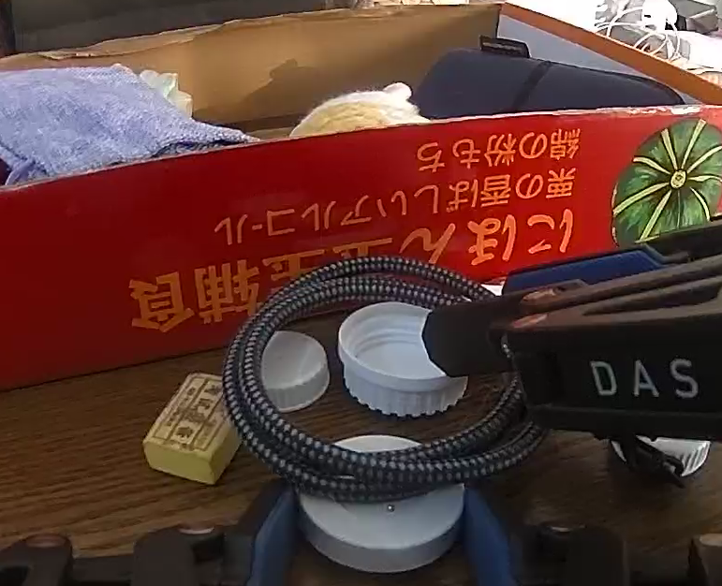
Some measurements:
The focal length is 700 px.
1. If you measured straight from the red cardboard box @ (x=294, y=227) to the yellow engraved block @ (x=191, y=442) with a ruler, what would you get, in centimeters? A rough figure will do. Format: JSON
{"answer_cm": 7}
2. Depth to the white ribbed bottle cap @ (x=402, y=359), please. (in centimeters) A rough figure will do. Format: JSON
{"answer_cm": 19}
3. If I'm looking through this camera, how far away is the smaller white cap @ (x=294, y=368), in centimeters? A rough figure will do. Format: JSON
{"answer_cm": 20}
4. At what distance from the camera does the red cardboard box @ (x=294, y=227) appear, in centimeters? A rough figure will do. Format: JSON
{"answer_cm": 21}
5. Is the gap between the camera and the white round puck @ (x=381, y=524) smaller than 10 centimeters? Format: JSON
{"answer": false}
